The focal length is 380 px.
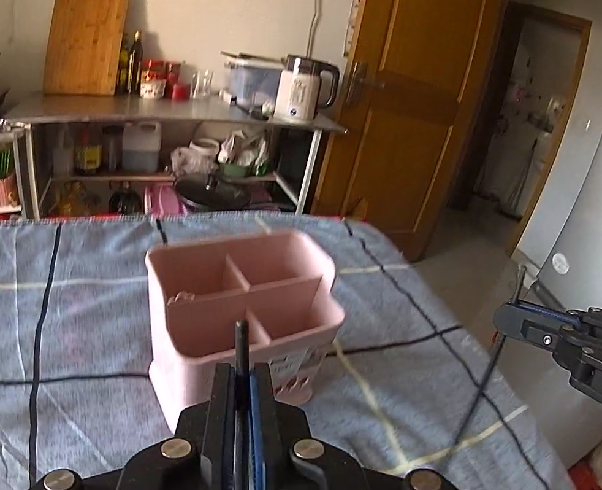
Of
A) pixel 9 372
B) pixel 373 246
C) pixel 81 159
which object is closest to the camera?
pixel 9 372

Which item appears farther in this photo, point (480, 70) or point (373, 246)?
point (480, 70)

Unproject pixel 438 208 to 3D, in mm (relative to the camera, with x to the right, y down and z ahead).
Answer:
(759, -208, 1983)

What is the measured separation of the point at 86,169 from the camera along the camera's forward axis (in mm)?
1338

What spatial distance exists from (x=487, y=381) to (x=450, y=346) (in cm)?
7.6

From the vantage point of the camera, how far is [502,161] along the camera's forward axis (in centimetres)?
329.6

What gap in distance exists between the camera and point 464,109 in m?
1.68

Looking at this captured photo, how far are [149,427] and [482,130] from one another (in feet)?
11.18

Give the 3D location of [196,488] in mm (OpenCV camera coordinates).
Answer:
(-20, 50, 64)

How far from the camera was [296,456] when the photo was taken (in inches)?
2.92

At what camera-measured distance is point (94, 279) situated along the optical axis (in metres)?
0.42

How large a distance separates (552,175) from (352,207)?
71.63 inches

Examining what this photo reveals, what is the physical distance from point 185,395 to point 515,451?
1.237 feet

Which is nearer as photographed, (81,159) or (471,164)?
(81,159)

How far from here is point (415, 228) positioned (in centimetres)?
200.5

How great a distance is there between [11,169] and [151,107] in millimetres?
533

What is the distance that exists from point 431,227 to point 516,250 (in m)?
1.18

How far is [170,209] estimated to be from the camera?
1.38m

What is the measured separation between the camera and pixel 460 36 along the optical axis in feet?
4.71

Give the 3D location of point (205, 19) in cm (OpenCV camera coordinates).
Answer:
(-36.2, -95.8, 134.6)

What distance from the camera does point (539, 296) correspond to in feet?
3.05

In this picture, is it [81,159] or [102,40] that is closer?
[102,40]

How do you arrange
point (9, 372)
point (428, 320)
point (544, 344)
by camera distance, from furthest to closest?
point (428, 320)
point (9, 372)
point (544, 344)
